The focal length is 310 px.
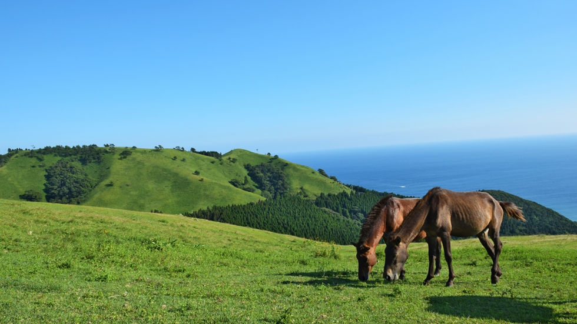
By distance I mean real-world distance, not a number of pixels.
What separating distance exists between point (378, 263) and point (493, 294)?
908cm

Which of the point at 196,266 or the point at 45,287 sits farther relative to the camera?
the point at 196,266

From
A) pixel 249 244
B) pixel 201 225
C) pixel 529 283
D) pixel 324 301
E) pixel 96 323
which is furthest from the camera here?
pixel 201 225

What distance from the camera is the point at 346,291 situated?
444 inches

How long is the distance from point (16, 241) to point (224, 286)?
48.2 ft

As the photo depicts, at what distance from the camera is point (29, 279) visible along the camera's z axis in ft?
38.8

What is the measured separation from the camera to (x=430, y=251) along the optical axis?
12.8 meters

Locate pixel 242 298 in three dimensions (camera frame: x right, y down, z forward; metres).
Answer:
(-1.47, 4.35, 10.00)

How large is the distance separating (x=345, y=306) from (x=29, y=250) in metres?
17.1

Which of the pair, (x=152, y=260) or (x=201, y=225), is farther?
(x=201, y=225)

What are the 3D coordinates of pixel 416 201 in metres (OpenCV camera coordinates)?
(6.28, 1.93, 15.41)

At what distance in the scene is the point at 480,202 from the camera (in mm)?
12797

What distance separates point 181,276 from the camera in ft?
46.5

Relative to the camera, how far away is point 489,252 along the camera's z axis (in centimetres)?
1304

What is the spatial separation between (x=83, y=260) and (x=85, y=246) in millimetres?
3099

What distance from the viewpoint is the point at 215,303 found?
9328 millimetres

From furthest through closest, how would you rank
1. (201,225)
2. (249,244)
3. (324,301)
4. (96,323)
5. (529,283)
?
(201,225), (249,244), (529,283), (324,301), (96,323)

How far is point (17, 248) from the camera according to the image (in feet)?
55.1

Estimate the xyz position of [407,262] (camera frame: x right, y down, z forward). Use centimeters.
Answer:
(763, 645, 2012)

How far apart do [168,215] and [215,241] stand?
24858 millimetres

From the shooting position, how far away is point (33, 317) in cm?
767

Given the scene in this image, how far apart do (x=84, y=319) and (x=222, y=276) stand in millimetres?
7238

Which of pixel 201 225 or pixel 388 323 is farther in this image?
pixel 201 225
